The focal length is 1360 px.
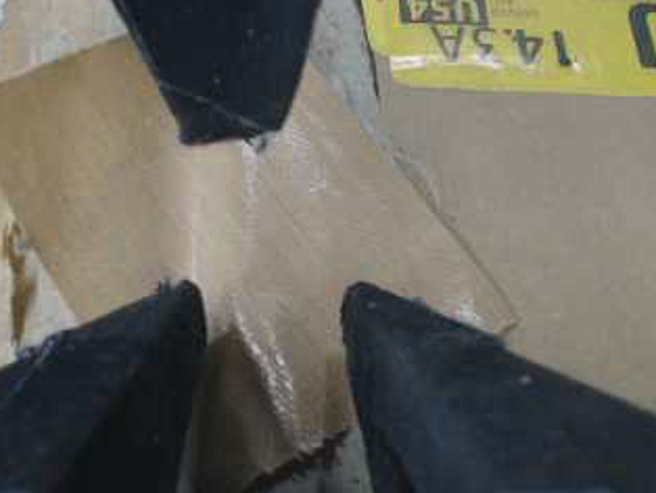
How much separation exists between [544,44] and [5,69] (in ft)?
0.269

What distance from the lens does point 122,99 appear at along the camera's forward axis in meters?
0.188

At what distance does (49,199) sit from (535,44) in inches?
3.13

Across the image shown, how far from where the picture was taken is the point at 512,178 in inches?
7.67

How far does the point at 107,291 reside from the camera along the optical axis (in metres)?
0.181

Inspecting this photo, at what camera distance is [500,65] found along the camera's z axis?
0.683ft

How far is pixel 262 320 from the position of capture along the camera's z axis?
0.180 meters

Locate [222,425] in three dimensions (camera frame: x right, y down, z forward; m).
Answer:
(-0.014, 0.023, 0.175)

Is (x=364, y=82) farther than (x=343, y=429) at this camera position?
Yes

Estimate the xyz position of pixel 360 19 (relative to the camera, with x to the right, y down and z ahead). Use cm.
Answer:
(0.5, -3.5, 21.1)

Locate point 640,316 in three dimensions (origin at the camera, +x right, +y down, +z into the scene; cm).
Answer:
(4.2, 0.9, 18.3)

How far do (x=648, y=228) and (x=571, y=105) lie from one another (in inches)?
0.95

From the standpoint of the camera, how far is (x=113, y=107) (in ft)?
0.614

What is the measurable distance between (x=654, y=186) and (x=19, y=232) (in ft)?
0.295

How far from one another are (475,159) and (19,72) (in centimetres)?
6.8

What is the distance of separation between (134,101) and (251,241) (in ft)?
0.088

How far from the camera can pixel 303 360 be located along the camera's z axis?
178 mm

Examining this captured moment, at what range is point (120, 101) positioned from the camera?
18.8 cm

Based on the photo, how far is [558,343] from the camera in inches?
7.02
